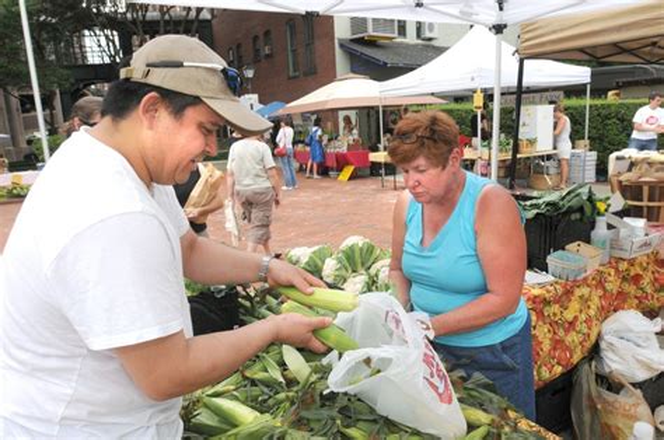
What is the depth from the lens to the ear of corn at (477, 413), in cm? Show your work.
Opposite edges: (460, 407), (494, 418)
Physical size parallel to the image plane ≈ 11.0 cm
Size in pixels = √((494 − 460)² + (418 − 407)²) = 36 px
Focal length ≈ 540 px
Depth = focal length × physical size ÷ size in pixels = 540 × 11.0 ÷ 36 = 165.0 cm
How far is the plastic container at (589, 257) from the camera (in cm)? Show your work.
Opposite edges: (574, 242), (598, 267)
Physical size parallel to the image plane ≈ 23.3 cm
Size in pixels = √((598 − 574)² + (267 − 242)²) = 35 px
Depth = focal length × physical size ÷ size in pixels = 540 × 23.3 ÷ 35 = 359.5 cm
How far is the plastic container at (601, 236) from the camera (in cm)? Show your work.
Opposite edges: (605, 216), (601, 263)
Physical size parallel to the image plane ≈ 33.7 cm
Size in pixels = √((605 − 601)² + (263 − 216)²) = 47 px
Depth = focal length × physical size ÷ size in pixels = 540 × 33.7 ÷ 47 = 387.2 cm
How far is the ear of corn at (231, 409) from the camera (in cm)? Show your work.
Opposite edges: (205, 397), (252, 421)
Physical size parallel to the image plane ≈ 16.2 cm
Size in pixels = √((252 − 205)² + (421 − 397)²) = 53 px
Depth = focal length × physical size ÷ size in pixels = 540 × 16.2 ÷ 53 = 165.1 cm
